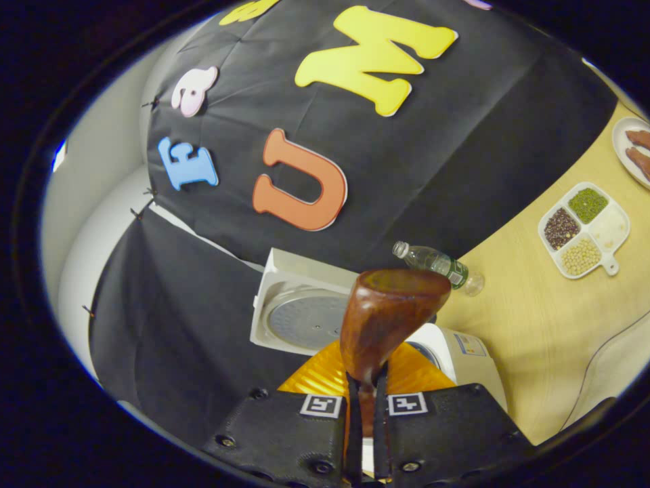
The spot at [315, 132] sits 46.1 cm from the camera.
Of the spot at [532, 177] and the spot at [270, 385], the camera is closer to the spot at [532, 177].
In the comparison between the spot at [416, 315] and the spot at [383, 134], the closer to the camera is the spot at [416, 315].
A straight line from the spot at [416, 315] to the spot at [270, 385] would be 95.3 cm long.
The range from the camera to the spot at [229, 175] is 59.9 cm.
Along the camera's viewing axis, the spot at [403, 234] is 54.3 cm out.
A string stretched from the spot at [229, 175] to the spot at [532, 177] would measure 83.4 cm.
